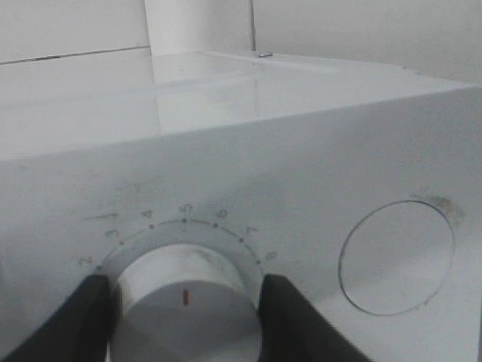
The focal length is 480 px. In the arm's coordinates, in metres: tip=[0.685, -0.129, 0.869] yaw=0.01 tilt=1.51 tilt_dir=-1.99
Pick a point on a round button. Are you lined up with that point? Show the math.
Round button: pixel (398, 251)
Going straight down, the gripper lands at: (184, 316)
Error right in the image ~ -0.007 m, after correcting for the viewing angle (in raw pixels, the point is right of the landing spot)
Error up in the image ~ -0.003 m
Image right, in the arm's axes = (cos(yaw), sin(yaw)) = (cos(0.01), sin(0.01)) = (1.000, 0.010)
Image up, in the arm's axes = (-sin(yaw), cos(yaw)) = (-0.010, 1.000)
Move = error right * image right + error up * image up = -0.007 * (1.000, 0.010) + (-0.003) * (-0.010, 1.000) = (-0.007, -0.003) m
Goal = tip + move = (0.685, -0.129) + (-0.007, -0.003) = (0.678, -0.132) m
Length of the move = sqrt((-0.007)**2 + (-0.003)**2) = 0.008 m
Lined up (within 0.02 m)? 0.008 < 0.02, so yes
